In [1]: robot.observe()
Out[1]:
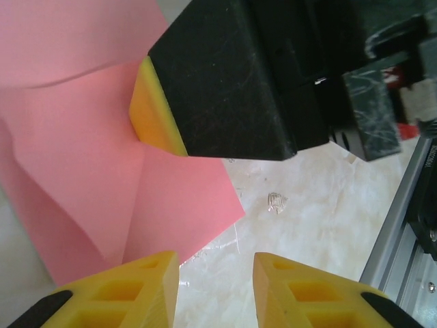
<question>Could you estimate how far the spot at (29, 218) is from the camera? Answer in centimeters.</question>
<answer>10.0 cm</answer>
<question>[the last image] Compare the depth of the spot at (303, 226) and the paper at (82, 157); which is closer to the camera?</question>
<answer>The paper at (82, 157)</answer>
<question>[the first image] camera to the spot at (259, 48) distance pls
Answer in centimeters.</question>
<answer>7.2 cm</answer>
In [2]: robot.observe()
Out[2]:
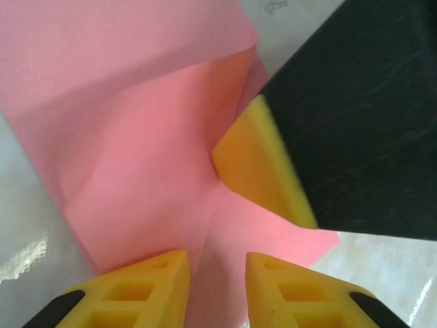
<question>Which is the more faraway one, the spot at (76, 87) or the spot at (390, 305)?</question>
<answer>The spot at (390, 305)</answer>
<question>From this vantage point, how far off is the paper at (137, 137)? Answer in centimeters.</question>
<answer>9.4 cm</answer>
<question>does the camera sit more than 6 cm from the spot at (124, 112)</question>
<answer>Yes</answer>
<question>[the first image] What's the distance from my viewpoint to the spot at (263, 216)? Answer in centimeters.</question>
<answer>16.3 cm</answer>
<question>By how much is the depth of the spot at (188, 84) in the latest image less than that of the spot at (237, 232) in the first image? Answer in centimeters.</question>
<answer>4.8 cm</answer>
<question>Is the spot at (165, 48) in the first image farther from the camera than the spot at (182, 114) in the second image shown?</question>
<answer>No</answer>
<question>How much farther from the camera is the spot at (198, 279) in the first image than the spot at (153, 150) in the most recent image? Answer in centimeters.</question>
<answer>3.9 cm</answer>
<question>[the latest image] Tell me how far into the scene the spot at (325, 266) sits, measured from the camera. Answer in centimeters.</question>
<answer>12.0 cm</answer>
